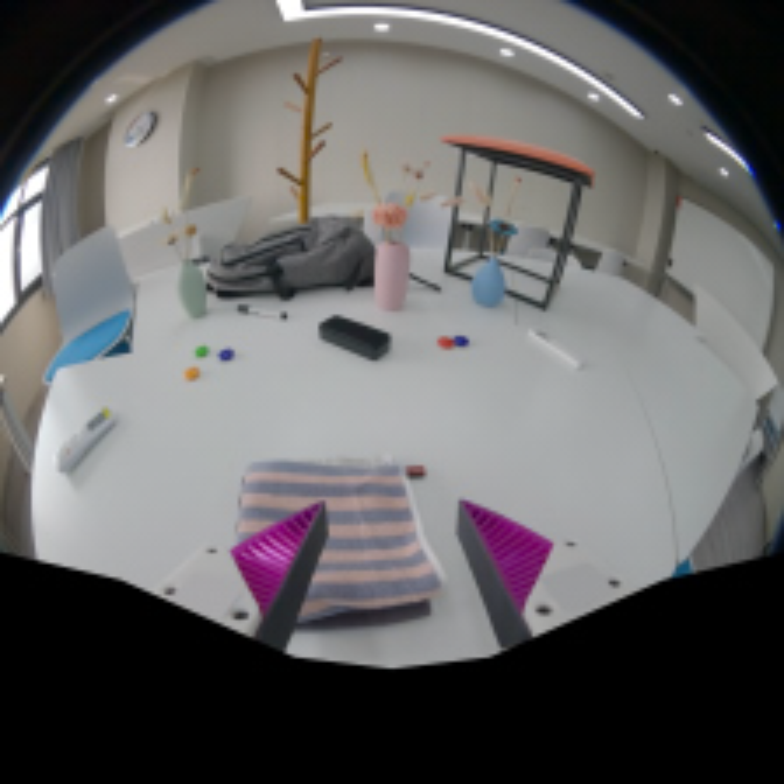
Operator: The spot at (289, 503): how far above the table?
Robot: 1.7 centimeters
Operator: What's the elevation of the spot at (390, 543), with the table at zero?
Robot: 1.5 centimeters
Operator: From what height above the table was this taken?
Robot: 29.7 centimeters
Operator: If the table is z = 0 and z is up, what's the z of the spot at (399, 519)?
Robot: 1.6 centimeters
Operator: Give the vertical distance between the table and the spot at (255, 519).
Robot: 2.3 centimeters
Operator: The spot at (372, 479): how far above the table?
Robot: 1.6 centimeters
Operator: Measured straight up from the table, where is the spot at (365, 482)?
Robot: 1.6 centimeters
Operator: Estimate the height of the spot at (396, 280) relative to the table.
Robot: 7.5 centimeters
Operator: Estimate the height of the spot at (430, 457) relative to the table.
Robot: 0.0 centimeters
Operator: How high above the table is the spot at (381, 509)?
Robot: 1.6 centimeters
